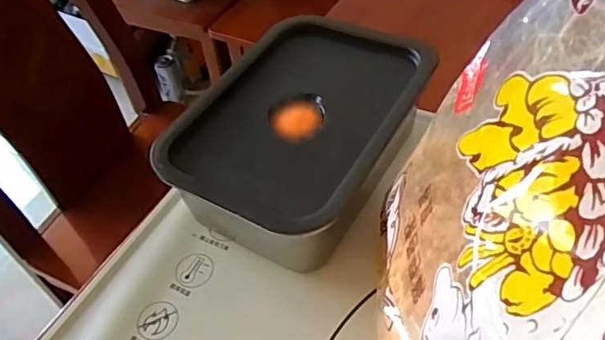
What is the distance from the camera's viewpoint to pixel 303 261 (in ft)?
1.269

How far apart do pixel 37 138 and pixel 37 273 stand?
0.224m

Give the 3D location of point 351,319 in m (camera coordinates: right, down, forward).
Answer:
(0.034, 0.105, 0.365)

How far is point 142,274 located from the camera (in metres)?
0.406

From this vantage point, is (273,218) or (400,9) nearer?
(273,218)

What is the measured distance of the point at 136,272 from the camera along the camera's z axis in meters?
0.409

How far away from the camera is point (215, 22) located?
49.37 inches

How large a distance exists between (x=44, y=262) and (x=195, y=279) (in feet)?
1.859

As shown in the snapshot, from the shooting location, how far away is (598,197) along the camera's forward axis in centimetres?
16.1

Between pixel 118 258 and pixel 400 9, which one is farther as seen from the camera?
pixel 400 9

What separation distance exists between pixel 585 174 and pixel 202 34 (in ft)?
3.903

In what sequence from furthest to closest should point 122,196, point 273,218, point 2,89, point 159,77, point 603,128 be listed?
point 159,77
point 122,196
point 2,89
point 273,218
point 603,128

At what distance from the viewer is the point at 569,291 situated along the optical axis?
0.151 m

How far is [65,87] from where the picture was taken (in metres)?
0.875

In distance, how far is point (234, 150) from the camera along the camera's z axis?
389 mm

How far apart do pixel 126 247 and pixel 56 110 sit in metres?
0.563

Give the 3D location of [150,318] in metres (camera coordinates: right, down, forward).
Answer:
(-0.111, 0.108, 0.380)

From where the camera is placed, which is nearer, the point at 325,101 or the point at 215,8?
the point at 325,101

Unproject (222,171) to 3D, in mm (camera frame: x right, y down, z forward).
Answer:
(-58, 1, 377)

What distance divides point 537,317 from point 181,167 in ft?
0.924

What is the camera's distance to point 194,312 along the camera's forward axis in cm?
38.5

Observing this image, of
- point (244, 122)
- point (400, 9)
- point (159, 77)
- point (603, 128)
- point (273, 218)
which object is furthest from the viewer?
point (159, 77)

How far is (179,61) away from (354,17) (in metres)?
1.182
